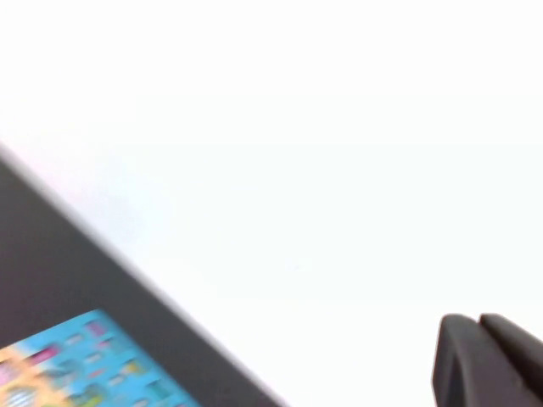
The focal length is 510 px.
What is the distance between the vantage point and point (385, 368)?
63.1cm

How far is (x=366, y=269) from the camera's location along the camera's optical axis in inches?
24.28

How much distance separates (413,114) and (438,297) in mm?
209

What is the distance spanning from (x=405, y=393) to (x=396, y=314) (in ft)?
0.33

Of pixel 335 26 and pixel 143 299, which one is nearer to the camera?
pixel 335 26

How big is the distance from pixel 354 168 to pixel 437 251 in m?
0.13

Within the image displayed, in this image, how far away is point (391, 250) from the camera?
1.970 feet

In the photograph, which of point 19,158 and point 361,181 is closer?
point 361,181

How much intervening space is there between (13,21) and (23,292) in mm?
422

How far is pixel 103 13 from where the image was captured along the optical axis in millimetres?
702

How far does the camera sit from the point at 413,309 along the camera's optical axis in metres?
0.60

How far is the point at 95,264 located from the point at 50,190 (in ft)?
0.52

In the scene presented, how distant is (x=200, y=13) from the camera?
64.3 cm

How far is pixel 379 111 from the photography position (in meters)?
0.58

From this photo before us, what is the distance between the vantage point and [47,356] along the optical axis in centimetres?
55.6

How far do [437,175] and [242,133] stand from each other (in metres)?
0.24

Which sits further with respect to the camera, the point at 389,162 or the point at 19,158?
the point at 19,158

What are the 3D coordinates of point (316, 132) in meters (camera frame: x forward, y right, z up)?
(0.610, 0.062, 0.092)

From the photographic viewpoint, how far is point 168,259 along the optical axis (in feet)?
2.40

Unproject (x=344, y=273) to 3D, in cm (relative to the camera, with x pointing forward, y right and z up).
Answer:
(62.9, 9.7, -7.9)

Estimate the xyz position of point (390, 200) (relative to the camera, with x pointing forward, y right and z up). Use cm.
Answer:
(59.0, 14.5, 1.0)
